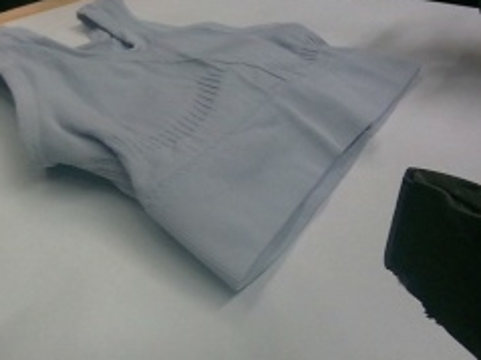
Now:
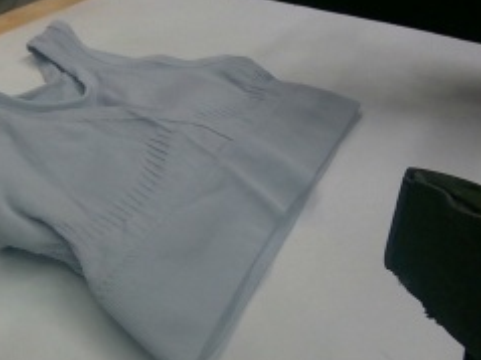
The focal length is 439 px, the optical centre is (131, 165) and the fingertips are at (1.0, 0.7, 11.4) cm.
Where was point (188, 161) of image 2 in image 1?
[240, 97]
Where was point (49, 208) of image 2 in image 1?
[99, 124]
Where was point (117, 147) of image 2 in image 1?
[167, 84]
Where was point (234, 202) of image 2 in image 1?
[288, 136]
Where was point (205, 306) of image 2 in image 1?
[258, 222]
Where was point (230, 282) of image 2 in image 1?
[284, 206]
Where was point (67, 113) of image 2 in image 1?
[117, 55]
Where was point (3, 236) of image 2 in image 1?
[51, 150]
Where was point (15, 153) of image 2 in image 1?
[65, 85]
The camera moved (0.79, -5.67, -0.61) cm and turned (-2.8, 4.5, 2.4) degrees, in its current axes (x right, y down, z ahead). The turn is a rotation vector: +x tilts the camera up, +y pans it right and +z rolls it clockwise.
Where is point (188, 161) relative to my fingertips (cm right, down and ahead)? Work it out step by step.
In image 1: (240, 97)
Lens distortion: small
With the camera's turn undone = (240, 97) rotated by (2.8, -4.5, -2.4) degrees = (201, 72)
Shift in y = 72 − 161 = -89 px
Pixels from centre = 72 − 165 = -93 px
Depth = (focal length × move down − pixels from centre × move ahead) / shift = (439 × (-5.67) − (-93) × (-0.61)) / (-89) = (-2489.13 − 56.73) / (-89) = -2545.86 / (-89) = 28.6 cm
Right of the camera = (x − centre x) × depth / focal length = (188 − 131) × 28.6 / 439 = 3.7 cm
Down from the camera = (y − centre y) × depth / focal length = (161 − 165) × 28.6 / 439 = -0.3 cm
Offset = (right, down, depth) − fingertips = (3.7, -0.3, 28.6) − (1.0, 0.7, 11.4) = (2.7, -1.0, 17.2) cm
Between the fingers? no
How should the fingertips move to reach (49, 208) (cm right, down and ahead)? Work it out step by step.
In image 1: (99, 124)
Lens distortion: small
With the camera's turn undone = (99, 124) rotated by (2.8, -4.5, -2.4) degrees = (62, 104)
Shift in y = 104 − 208 = -104 px
Pixels from centre = 104 − 165 = -61 px
Depth = (focal length × move down − pixels from centre × move ahead) / shift = (439 × (-5.67) − (-61) × (-0.61)) / (-104) = (-2489.13 − 37.21) / (-104) = -2526.34 / (-104) = 24.3 cm
Right of the camera = (x − centre x) × depth / focal length = (49 − 131) × 24.3 / 439 = -4.5 cm
Down from the camera = (y − centre y) × depth / focal length = (208 − 165) × 24.3 / 439 = 2.4 cm
Offset = (right, down, depth) − fingertips = (-4.5, 2.4, 24.3) − (1.0, 0.7, 11.4) = (-5.5, 1.7, 12.9) cm
Between the fingers? no
